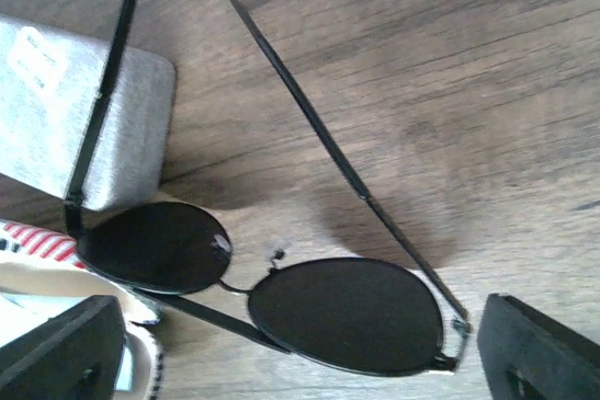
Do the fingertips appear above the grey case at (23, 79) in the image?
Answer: no
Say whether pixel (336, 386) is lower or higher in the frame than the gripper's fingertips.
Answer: lower
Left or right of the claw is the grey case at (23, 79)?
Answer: left
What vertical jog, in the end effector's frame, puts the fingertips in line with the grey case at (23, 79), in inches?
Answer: 1.2 inches up
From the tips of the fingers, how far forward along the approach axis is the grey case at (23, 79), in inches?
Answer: roughly 3.9 inches
